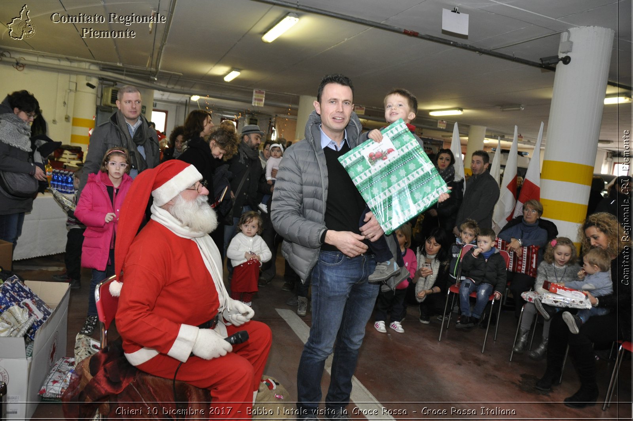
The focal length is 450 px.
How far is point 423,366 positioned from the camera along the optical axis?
3.91 meters

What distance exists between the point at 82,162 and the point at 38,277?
4208mm

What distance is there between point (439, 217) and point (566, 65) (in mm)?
2492

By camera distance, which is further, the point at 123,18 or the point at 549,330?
the point at 123,18

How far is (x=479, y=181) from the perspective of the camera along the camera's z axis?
5.96 metres

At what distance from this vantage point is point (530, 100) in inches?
429

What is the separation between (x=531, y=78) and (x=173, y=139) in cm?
715

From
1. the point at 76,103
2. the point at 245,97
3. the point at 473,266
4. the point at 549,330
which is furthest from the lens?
the point at 245,97

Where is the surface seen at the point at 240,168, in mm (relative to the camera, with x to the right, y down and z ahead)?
(-884, -494, 5203)

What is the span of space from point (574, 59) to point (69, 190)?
6.73 meters

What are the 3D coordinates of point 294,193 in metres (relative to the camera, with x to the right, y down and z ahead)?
(-0.12, -0.09, 2.38)

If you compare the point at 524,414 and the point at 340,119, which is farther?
the point at 524,414

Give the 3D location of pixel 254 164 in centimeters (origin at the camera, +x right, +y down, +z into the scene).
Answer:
(-77, -57, 553)

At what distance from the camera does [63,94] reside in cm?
1331

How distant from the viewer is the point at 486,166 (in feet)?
20.2

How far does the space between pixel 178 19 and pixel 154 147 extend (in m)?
4.52

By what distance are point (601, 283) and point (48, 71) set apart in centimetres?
1456

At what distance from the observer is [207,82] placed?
14.1 meters

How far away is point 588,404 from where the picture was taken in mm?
3537

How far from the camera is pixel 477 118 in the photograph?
14.8 m

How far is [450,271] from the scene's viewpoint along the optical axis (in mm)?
5074

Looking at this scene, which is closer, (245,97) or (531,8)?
(531,8)

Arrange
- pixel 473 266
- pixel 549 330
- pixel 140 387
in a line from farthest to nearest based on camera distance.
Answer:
pixel 473 266
pixel 549 330
pixel 140 387
